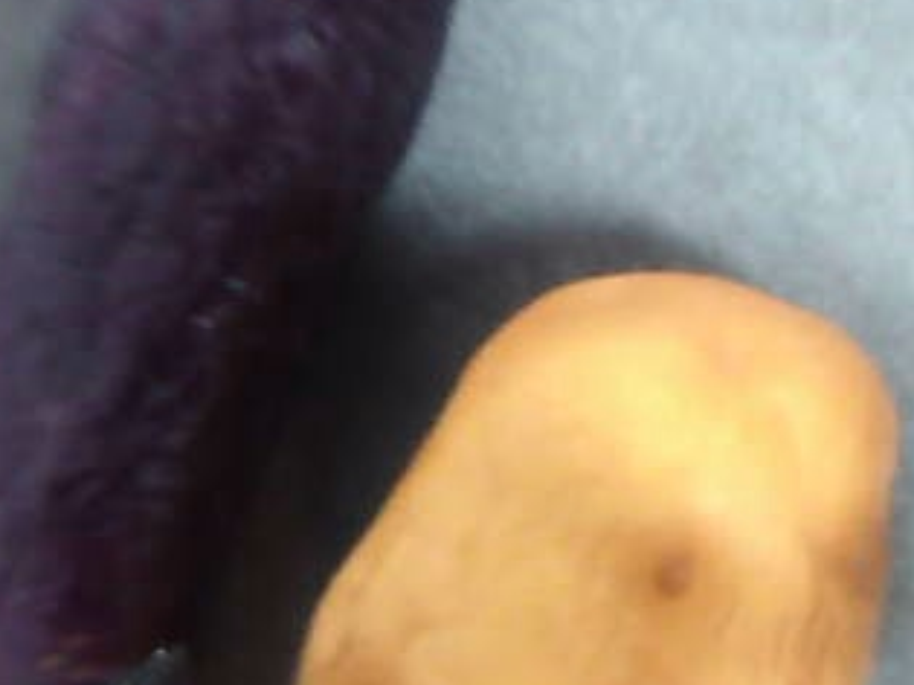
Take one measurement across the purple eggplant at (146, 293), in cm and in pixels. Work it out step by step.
True size ≈ 3.8 cm
Edges: (1, 227), (284, 356)
Apparent size = √((284 - 1)² + (356 - 227)²) = 311 px
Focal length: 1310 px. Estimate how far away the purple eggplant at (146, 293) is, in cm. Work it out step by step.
Depth = focal length × true size / apparent size = 1310 × 3.8 / 311 = 16.0 cm
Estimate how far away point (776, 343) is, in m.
0.145
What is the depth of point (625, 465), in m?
0.134
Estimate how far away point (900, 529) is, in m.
0.186
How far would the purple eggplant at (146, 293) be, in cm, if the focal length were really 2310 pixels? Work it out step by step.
Depth = focal length × true size / apparent size = 2310 × 3.8 / 311 = 28.2 cm
